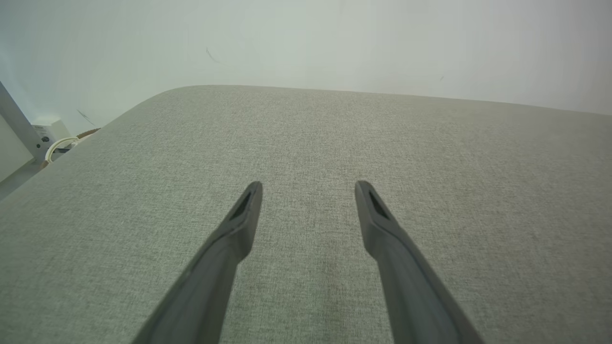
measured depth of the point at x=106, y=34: 20.4 inches
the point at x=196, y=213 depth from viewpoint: 7.3 inches
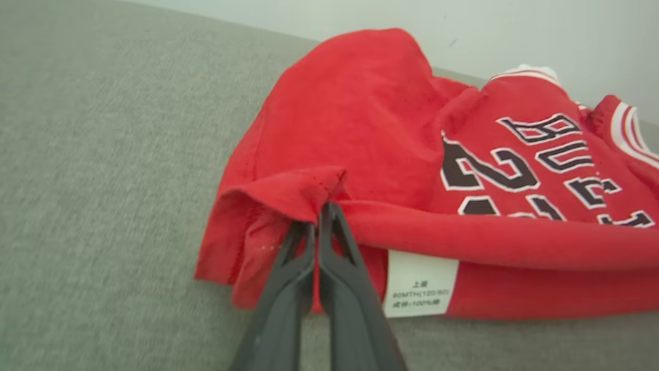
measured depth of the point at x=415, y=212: 5.3 inches
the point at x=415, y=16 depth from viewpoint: 21.7 inches
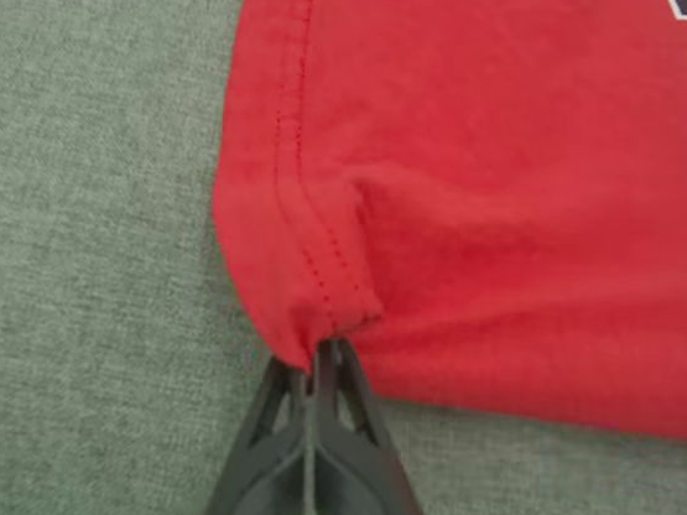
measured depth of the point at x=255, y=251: 4.6 inches
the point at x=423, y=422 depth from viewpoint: 4.5 inches
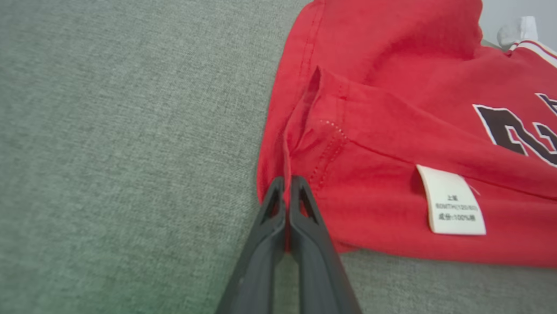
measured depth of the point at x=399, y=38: 7.0 inches
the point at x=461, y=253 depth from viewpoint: 4.2 inches
